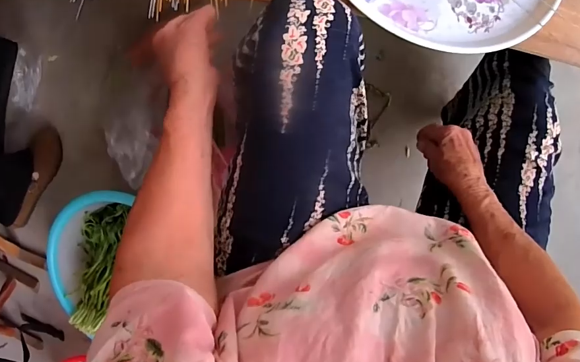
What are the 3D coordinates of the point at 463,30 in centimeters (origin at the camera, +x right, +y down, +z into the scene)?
(21.4, -17.8, 43.8)

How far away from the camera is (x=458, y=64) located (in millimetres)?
760

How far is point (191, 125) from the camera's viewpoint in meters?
0.366

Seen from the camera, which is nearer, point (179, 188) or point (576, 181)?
point (179, 188)

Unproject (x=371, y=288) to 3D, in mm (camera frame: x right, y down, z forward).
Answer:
(62, 82, 297)

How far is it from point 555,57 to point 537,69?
0.042 m

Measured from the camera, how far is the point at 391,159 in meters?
0.777

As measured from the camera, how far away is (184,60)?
0.375m

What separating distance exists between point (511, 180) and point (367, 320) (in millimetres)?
302

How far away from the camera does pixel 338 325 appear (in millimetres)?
264

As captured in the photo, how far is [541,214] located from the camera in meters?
0.442

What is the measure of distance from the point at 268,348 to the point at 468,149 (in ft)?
1.104

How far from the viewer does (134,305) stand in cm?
26.5

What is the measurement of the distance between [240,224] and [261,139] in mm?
84

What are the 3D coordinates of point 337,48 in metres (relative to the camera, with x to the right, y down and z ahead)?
(0.042, -0.115, 0.342)

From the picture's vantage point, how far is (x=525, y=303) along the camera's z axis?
31.7 centimetres

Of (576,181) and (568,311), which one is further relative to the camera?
(576,181)

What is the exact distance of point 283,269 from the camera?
0.336 meters

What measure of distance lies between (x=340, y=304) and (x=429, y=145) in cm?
29.4

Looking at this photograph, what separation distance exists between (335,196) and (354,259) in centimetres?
7.7
